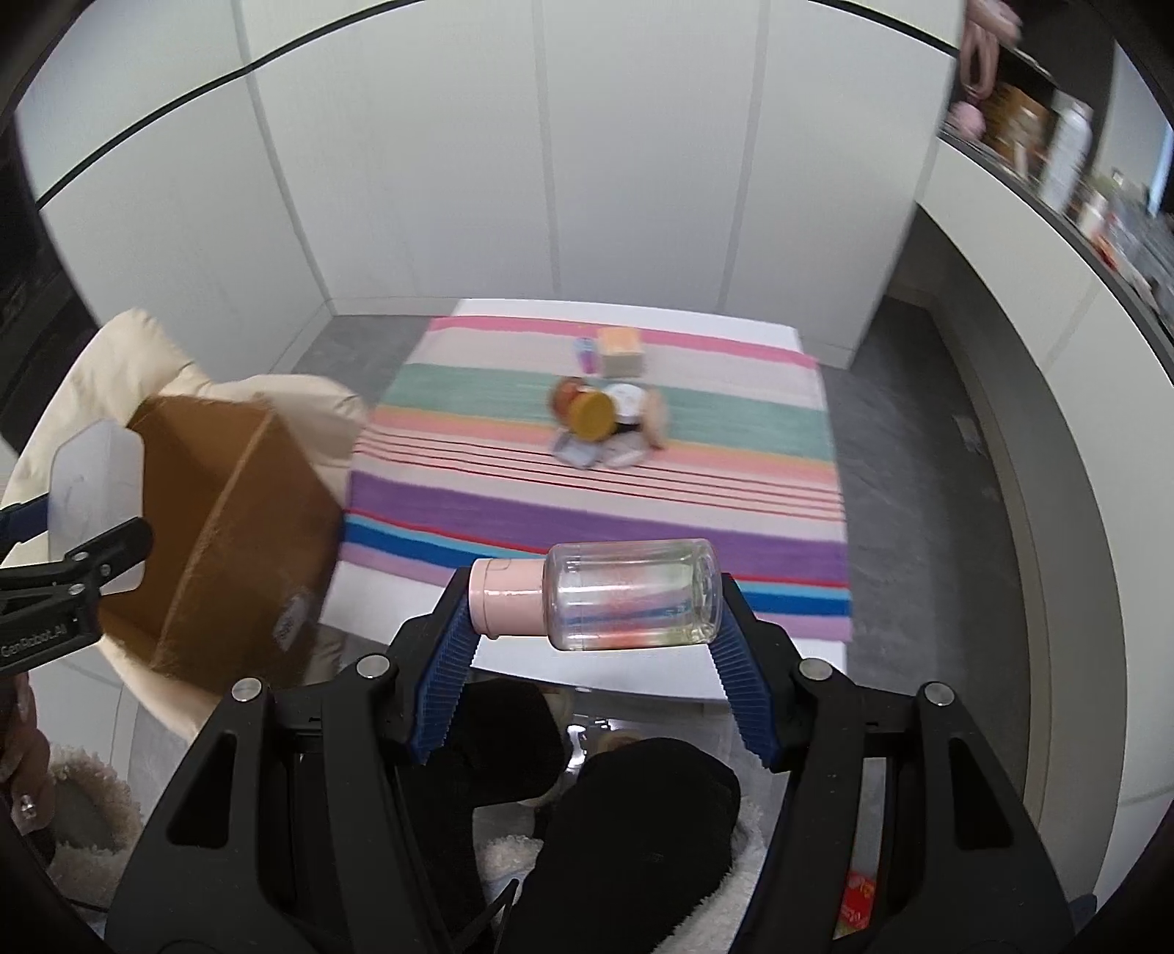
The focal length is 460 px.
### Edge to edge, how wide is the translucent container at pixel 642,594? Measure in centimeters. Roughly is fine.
3 centimeters

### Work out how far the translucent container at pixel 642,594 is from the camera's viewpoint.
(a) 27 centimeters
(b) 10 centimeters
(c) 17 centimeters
(b)

